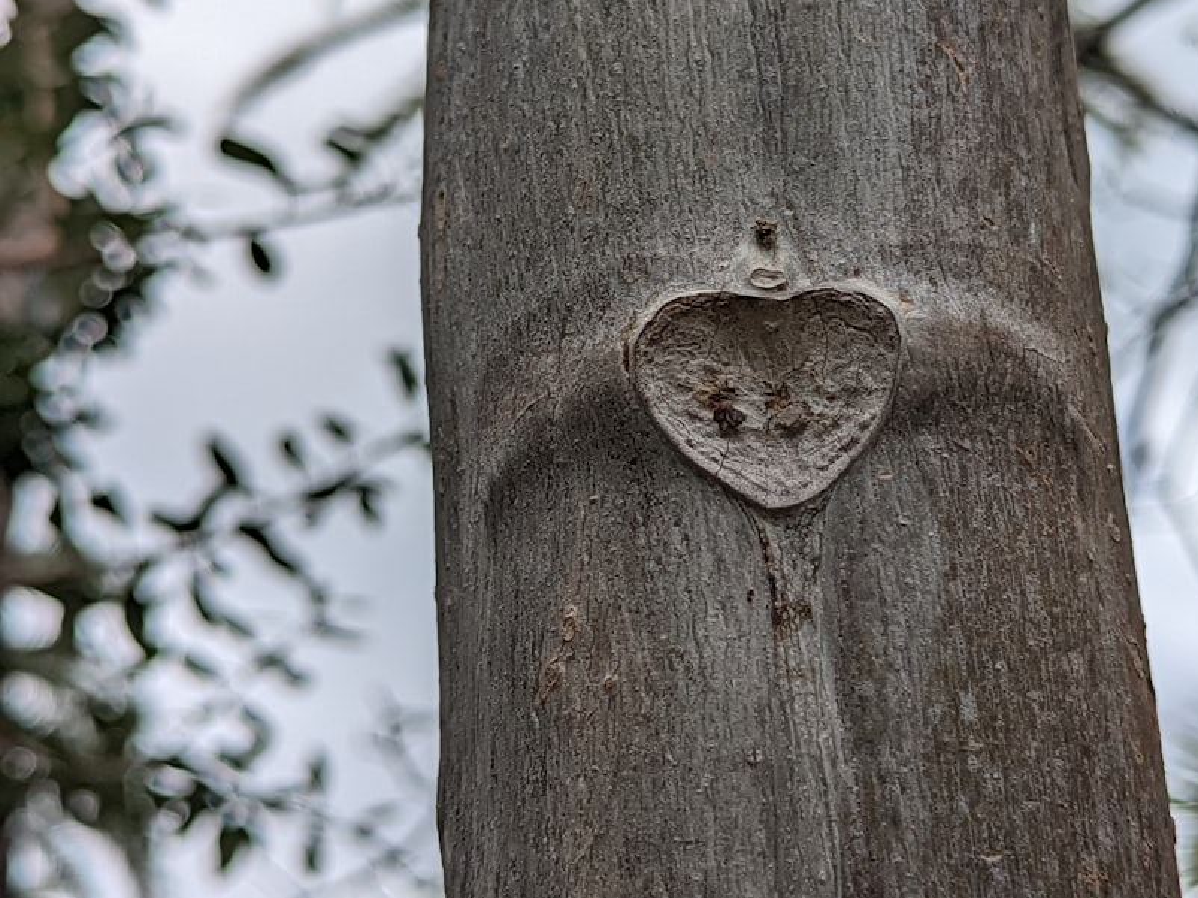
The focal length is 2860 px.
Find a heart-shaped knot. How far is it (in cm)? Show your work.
Location: (771, 384)
Endpoints: (634, 381), (894, 387)
Size in the image = sqrt((894 - 634)**2 + (387 - 381)**2) = 260 px
True size ~ 3.9 cm
Distance from the camera = focal length * true size / size in the image = 2860 * 3.9 / 260 = 42.9 cm
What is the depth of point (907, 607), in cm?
41.4
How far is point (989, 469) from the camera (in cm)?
42.7
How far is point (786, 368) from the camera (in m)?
0.433
